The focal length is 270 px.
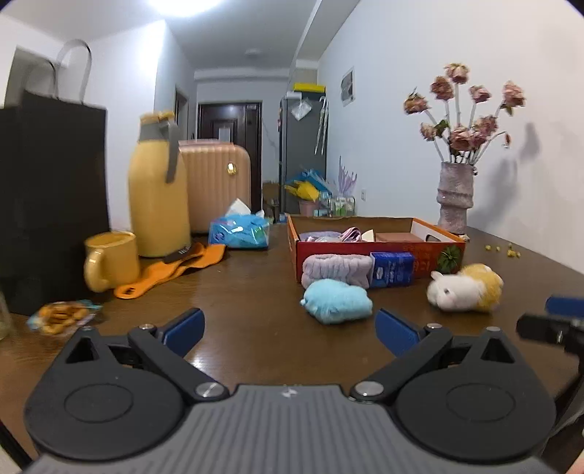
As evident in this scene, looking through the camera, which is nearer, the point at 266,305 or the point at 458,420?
the point at 458,420

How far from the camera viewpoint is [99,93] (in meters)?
2.171

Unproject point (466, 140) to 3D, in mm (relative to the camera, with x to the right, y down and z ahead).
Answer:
(480, -282, 597)

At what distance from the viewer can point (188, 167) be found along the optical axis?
0.643m

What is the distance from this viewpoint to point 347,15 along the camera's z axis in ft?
6.492

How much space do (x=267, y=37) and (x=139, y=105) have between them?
1898 mm

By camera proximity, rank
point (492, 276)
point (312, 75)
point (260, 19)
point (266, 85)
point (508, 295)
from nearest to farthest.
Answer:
1. point (492, 276)
2. point (508, 295)
3. point (260, 19)
4. point (312, 75)
5. point (266, 85)

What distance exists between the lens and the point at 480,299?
0.312 m

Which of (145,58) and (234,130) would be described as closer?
(145,58)

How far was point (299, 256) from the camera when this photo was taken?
425 mm

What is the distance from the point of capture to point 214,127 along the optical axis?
14.861ft

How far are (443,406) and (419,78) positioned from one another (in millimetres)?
1641

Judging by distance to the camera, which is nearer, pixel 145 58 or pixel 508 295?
pixel 508 295

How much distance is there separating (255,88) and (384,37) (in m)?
3.501

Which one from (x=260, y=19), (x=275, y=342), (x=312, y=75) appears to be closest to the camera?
(x=275, y=342)

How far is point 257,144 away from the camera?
4725 millimetres

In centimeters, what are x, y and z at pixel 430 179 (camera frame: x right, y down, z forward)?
(72.2, -33.1, 126.1)

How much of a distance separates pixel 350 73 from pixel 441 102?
1470 millimetres

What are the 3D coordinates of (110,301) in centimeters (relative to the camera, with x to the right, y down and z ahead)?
(-27.5, 8.8, 34.2)

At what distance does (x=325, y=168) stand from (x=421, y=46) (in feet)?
7.263

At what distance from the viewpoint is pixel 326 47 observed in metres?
2.838

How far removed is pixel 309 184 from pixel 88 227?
105.96 inches

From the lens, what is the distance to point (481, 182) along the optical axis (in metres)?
0.882
